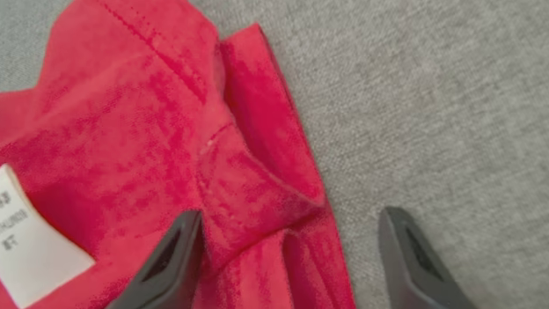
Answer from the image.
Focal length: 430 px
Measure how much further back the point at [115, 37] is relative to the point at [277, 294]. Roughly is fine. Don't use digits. forty-six millimetres
